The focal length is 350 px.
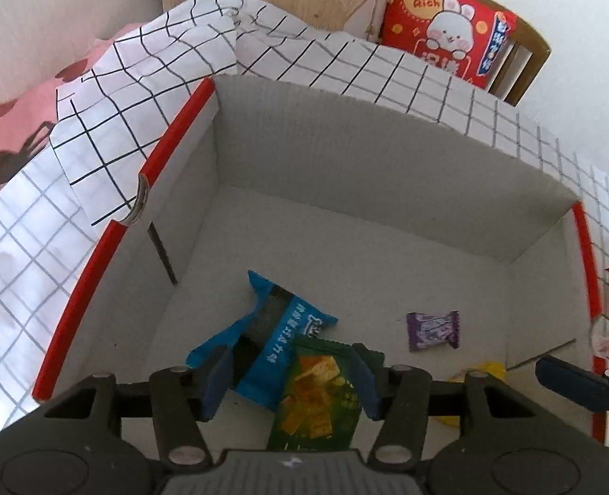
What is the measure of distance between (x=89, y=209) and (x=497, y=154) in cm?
31.7

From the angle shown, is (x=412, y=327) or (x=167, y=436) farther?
(x=412, y=327)

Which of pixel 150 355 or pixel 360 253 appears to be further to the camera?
pixel 360 253

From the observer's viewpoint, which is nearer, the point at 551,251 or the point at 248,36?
the point at 551,251

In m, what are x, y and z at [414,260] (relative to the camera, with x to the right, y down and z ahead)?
(0.089, 0.010, 0.275)

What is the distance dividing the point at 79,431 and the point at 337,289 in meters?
0.211

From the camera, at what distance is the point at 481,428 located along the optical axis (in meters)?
0.062

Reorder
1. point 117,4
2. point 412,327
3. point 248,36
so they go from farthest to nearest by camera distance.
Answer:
1. point 117,4
2. point 248,36
3. point 412,327

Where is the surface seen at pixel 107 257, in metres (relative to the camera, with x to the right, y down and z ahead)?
(-0.086, 0.003, 0.136)

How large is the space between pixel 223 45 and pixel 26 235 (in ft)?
0.949

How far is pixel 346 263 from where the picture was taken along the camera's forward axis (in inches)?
10.48

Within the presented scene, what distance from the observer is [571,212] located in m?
0.203

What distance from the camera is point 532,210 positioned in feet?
0.739

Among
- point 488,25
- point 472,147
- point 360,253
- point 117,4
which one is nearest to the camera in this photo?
point 472,147

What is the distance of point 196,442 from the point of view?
0.061m

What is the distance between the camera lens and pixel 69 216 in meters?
0.251

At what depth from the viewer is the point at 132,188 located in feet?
0.912

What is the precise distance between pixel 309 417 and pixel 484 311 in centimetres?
17.5

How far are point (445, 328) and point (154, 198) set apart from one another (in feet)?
0.696

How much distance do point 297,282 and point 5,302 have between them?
235 millimetres

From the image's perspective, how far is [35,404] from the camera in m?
0.175

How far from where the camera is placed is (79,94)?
30.0 cm

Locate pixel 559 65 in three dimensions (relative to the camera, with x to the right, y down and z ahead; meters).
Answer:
(0.772, -0.564, 0.749)
